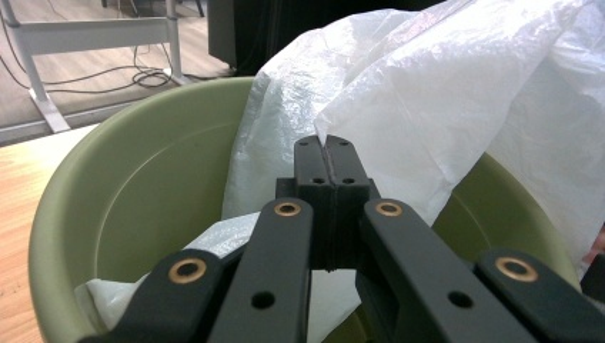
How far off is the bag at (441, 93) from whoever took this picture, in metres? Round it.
Maybe 0.14 metres.
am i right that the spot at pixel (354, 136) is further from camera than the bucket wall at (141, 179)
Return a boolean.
False
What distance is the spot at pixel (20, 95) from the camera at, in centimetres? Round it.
The spot at pixel (20, 95) sits about 162 centimetres away.
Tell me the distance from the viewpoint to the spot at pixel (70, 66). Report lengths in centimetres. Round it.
The camera is 198 centimetres from the spot at pixel (70, 66).
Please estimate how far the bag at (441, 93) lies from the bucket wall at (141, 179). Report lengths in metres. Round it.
0.16 metres
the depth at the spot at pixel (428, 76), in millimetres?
134 millimetres or so.
